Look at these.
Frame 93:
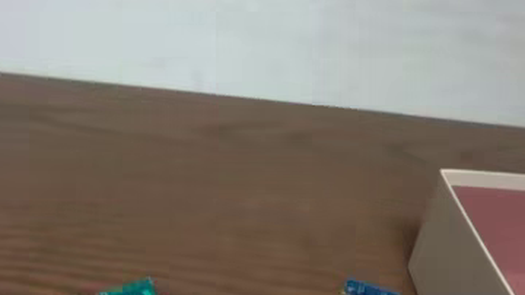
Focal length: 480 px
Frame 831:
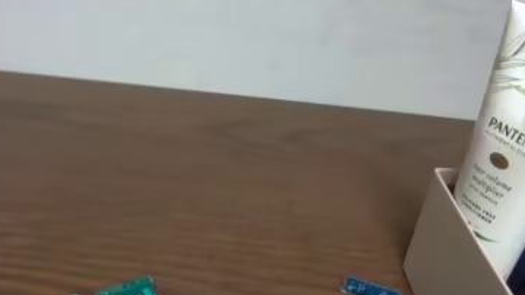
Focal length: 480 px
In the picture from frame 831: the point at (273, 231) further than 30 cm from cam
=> Yes
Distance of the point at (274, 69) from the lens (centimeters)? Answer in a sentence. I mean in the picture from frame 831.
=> Looking through the camera, the point at (274, 69) is about 59.9 cm away.
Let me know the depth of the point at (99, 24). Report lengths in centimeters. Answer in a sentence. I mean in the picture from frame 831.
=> Looking through the camera, the point at (99, 24) is about 57.9 cm away.
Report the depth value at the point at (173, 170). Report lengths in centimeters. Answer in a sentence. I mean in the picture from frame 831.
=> Relative to the camera, the point at (173, 170) sits at a depth of 45.1 cm.
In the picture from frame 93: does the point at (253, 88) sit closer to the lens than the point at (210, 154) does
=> No
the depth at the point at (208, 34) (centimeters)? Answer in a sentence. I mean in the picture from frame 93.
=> By my estimate, the point at (208, 34) is 57.9 cm from the camera.
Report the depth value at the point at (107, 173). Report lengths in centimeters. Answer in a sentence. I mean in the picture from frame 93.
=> Seen from the camera, the point at (107, 173) lies at a depth of 43.7 cm.
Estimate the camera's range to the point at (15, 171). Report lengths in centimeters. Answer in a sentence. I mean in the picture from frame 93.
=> Looking through the camera, the point at (15, 171) is about 42.7 cm away.
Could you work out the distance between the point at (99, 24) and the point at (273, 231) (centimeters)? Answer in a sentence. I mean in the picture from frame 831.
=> distance from the point at (99, 24) to the point at (273, 231) is roughly 34.7 cm
